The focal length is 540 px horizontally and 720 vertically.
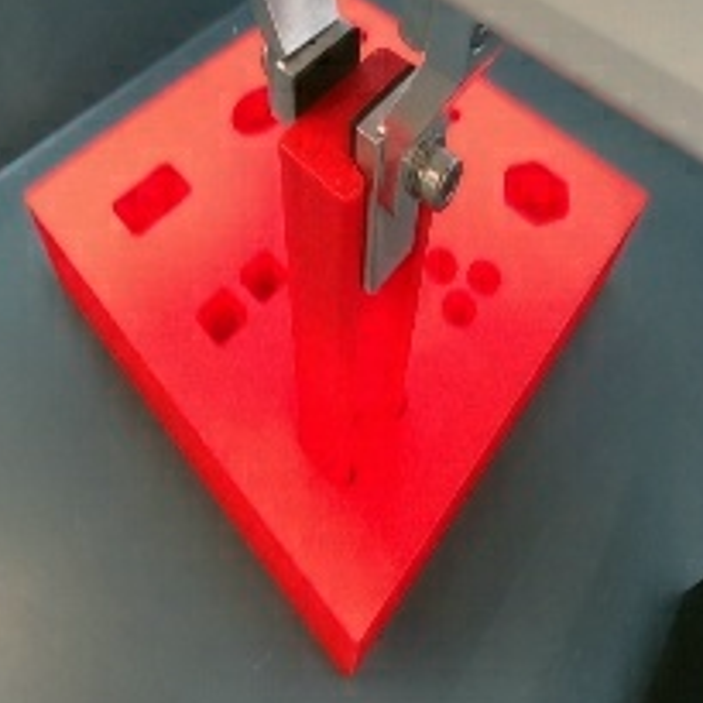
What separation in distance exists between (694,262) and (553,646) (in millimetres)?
208

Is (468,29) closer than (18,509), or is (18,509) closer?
(468,29)

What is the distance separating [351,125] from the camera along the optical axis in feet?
0.415

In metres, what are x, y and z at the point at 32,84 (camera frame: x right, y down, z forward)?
(-0.207, -0.130, 0.331)

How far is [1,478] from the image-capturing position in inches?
9.57

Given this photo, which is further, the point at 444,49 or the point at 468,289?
the point at 468,289

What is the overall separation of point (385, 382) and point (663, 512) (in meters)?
0.158

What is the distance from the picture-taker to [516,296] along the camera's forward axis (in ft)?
0.809

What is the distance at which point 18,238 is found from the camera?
309mm

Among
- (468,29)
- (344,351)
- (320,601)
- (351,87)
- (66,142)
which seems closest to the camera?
(468,29)

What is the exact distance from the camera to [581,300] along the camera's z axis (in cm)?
24.9

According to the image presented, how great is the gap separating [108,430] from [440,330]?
16.5cm

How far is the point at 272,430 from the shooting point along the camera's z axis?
0.209 metres

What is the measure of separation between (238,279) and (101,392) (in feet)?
0.299

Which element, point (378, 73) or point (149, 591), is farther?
point (149, 591)

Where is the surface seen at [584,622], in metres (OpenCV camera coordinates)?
(0.099, 0.087, 0.235)

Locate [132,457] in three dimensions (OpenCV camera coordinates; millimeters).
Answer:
(-106, 38, 253)

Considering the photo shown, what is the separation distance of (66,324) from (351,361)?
199 mm

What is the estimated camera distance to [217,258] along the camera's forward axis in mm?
245

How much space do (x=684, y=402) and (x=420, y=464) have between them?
16.8cm

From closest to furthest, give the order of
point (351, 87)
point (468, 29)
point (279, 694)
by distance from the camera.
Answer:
point (468, 29) → point (351, 87) → point (279, 694)

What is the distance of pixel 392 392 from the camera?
20.1 cm

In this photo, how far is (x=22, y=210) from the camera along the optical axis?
12.57 inches
